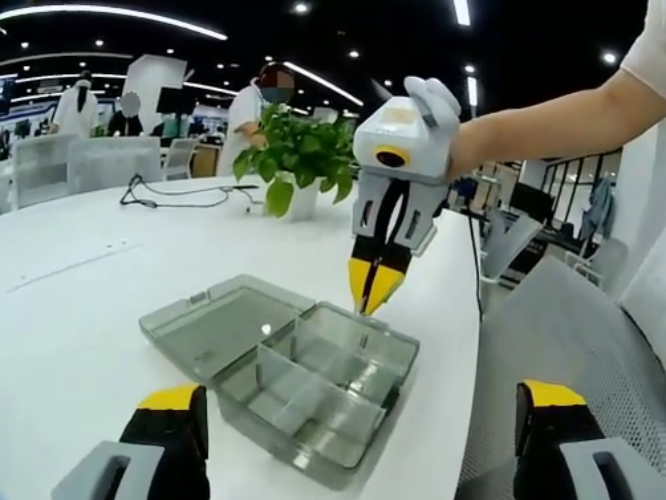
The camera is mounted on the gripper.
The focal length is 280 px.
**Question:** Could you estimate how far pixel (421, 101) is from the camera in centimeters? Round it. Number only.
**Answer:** 18

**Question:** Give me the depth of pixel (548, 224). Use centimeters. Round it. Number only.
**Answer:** 274

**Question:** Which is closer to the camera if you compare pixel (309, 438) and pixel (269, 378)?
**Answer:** pixel (309, 438)

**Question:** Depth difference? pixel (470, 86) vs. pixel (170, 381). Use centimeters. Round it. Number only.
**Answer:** 347

